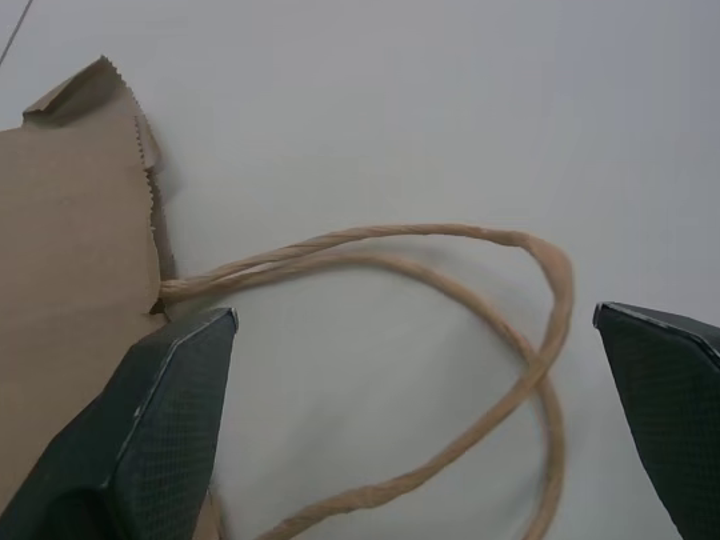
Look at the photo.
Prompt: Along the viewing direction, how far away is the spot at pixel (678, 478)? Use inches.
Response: around 2.9 in

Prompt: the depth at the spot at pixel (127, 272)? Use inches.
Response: around 5.5 in

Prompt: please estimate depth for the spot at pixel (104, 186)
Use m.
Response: around 0.156 m

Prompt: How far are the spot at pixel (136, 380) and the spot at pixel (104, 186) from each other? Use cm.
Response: around 10.9 cm

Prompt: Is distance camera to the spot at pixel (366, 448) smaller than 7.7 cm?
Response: nope

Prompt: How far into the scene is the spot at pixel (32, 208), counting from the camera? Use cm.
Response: around 15.5 cm

